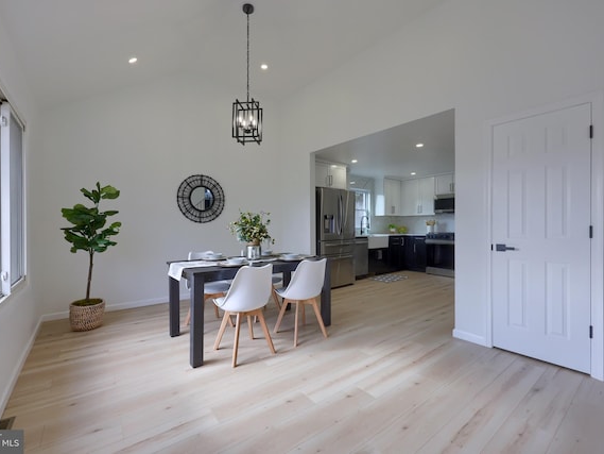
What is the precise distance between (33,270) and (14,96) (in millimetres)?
1936

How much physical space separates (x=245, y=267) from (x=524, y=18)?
10.3 ft

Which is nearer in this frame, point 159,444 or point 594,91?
point 159,444

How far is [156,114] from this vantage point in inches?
165

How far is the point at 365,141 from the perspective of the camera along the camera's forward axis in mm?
4204

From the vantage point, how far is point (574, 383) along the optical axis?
7.17 feet

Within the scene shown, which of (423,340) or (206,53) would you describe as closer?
(423,340)

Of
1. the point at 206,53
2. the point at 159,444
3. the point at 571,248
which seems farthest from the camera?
the point at 206,53

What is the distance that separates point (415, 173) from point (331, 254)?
3.57 m

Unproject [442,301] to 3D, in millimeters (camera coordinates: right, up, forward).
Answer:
(2070, -1102, 4381)

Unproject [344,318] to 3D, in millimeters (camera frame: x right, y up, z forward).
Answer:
(518, -1128, 3595)

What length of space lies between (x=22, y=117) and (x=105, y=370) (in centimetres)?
238

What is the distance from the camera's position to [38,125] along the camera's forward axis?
325 cm

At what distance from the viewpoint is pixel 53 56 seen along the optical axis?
2.51 meters

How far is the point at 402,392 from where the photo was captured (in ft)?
6.65

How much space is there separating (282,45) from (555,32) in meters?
2.78

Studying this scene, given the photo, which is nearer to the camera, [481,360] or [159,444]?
[159,444]

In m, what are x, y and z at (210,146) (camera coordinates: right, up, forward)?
(-1.50, 1.32, 4.66)

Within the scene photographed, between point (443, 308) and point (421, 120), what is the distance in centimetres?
247

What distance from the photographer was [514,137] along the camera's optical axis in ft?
8.62

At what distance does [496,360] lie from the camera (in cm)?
254

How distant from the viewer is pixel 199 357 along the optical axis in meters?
2.34

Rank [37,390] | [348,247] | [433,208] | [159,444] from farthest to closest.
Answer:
1. [433,208]
2. [348,247]
3. [37,390]
4. [159,444]
